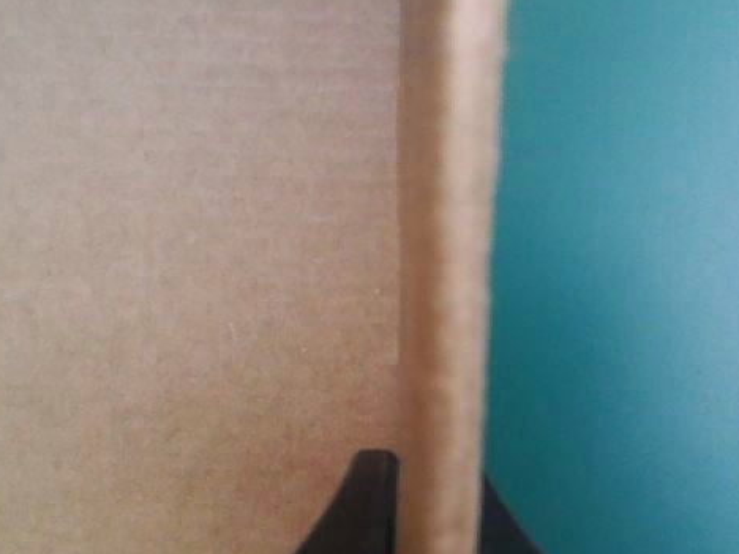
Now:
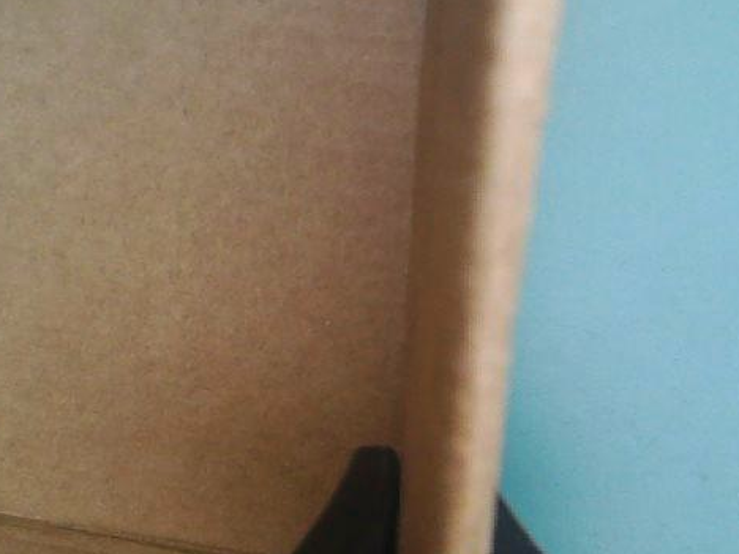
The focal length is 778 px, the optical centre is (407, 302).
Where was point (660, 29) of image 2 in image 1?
[688, 110]
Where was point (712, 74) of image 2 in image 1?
[738, 152]
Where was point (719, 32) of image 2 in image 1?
out of view
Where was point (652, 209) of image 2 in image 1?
[669, 279]
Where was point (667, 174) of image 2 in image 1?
[686, 247]
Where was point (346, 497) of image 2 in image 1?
on the gripper
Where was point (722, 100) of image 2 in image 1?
out of view
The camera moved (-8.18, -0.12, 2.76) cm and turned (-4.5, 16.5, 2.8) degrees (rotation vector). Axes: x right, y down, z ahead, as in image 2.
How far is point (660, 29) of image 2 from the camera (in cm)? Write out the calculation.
Match in image 1: (688, 110)
Lens distortion: small
Without the rotation = (688, 110) rotated by (4.5, -16.5, -2.8) degrees = (445, 49)
Parallax in x = 445 - 660 = -215 px
Pixels from centre = 445 - 407 = 38 px
Depth = (focal length * move right - pixels from centre * move ahead) / parallax = (778 * (-8.18) - 38 * 2.76) / (-215) = (-6364.04 - 104.88) / (-215) = -6468.92 / (-215) = 30.1 cm
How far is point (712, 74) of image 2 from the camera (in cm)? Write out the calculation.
Match in image 1: (738, 152)
Lens distortion: small
Without the rotation = (738, 152) rotated by (4.5, -16.5, -2.8) degrees = (491, 91)
Parallax in x = 491 - 712 = -221 px
Pixels from centre = 491 - 407 = 84 px
Depth = (focal length * move right - pixels from centre * move ahead) / parallax = (778 * (-8.18) - 84 * 2.76) / (-221) = (-6364.04 - 231.84) / (-221) = -6595.88 / (-221) = 29.8 cm
